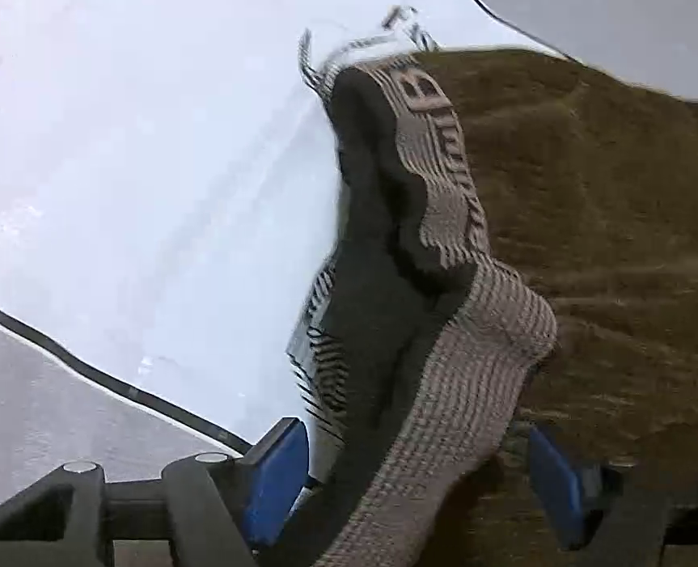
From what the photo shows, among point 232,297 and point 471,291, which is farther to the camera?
point 232,297

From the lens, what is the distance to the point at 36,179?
24.6 cm

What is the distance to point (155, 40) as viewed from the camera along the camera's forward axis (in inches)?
11.80

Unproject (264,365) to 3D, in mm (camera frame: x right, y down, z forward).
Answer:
(-33, 32, 235)

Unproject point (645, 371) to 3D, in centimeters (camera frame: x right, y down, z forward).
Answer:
(12.9, 3.9, 24.0)

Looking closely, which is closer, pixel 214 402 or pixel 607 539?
pixel 607 539

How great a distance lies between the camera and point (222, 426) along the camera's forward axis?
0.721ft

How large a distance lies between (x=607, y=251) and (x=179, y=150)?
0.211 m

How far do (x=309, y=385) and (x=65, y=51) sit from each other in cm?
21.9

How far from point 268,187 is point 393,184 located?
0.060 meters

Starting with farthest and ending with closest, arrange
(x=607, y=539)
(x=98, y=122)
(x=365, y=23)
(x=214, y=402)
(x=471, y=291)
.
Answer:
(x=365, y=23)
(x=98, y=122)
(x=214, y=402)
(x=471, y=291)
(x=607, y=539)

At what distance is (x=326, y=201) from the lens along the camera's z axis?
0.279 m

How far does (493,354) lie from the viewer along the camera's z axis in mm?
186

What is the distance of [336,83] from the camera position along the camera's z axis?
0.293 metres

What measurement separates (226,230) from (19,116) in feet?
0.407

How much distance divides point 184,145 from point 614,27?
14.33 inches

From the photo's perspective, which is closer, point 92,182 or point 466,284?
point 466,284

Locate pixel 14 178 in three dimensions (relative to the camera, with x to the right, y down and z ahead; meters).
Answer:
(-0.153, -0.047, 0.243)

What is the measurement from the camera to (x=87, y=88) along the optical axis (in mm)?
275

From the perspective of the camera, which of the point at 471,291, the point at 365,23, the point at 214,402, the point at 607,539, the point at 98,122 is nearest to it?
the point at 607,539

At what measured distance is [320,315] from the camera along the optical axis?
0.248 meters

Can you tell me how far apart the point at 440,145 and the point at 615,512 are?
213mm

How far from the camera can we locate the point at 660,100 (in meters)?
0.365
